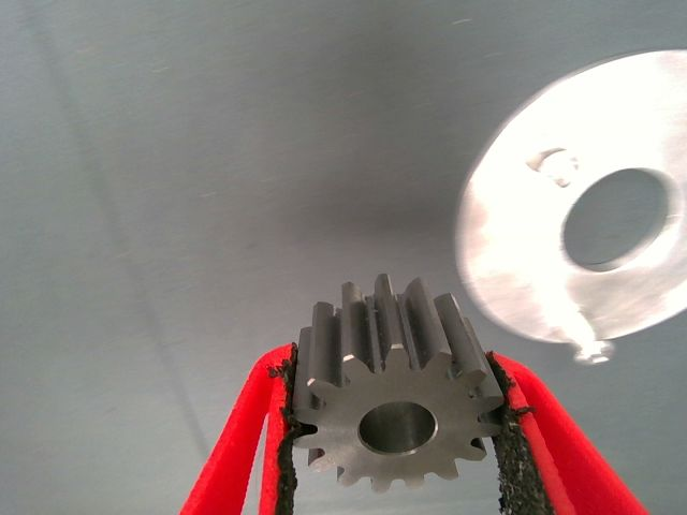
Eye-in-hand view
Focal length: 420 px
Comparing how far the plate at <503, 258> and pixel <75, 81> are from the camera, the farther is the plate at <503, 258>.
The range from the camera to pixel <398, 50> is 0.153m.
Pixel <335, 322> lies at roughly 0.090m from the camera.
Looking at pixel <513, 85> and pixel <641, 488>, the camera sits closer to pixel <513, 85>.
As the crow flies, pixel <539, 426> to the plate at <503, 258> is 0.129m.
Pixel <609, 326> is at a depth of 0.213m.
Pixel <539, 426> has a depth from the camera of 0.073m.
